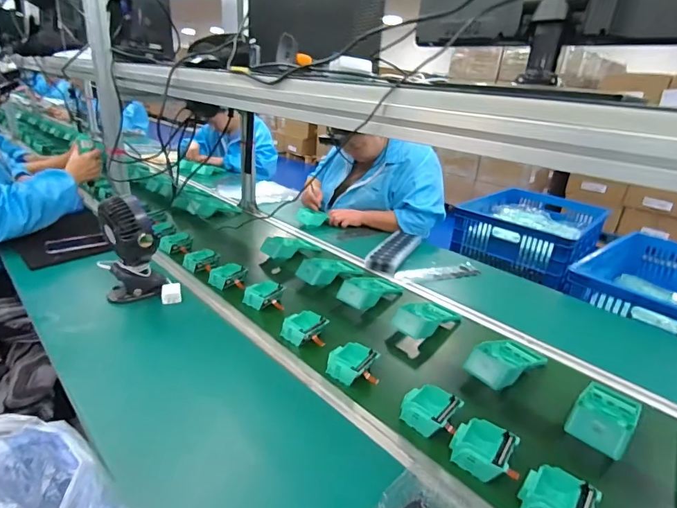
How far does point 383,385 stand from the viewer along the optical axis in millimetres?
734

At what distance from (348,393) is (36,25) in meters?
2.372

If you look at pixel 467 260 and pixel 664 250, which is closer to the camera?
pixel 467 260

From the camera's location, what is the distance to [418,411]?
2.078ft

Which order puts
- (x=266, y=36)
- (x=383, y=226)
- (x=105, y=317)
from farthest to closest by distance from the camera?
(x=383, y=226) → (x=266, y=36) → (x=105, y=317)

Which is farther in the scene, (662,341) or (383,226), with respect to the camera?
(383,226)

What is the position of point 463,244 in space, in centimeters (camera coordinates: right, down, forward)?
(57.2, -4.1, 182.3)

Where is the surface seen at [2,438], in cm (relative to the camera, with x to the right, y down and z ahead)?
(-41.2, 22.6, 49.4)

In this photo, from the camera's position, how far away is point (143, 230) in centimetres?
87.1

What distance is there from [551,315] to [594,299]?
127 millimetres

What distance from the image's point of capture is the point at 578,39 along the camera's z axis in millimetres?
491

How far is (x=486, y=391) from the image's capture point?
0.733m

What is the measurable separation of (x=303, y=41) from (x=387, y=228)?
0.712m

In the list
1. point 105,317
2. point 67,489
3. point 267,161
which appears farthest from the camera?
point 267,161

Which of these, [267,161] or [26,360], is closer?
[26,360]

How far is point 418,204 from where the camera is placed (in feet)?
4.828

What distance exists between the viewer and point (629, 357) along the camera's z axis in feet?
3.806

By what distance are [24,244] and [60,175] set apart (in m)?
0.244

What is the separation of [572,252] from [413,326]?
1080 millimetres

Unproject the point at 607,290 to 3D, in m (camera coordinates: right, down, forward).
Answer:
(0.800, 0.110, 1.186)

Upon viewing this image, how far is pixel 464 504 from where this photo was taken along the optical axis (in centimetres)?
49.3

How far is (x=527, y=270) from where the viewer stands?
5.530ft

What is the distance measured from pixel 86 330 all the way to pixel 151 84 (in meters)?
0.777
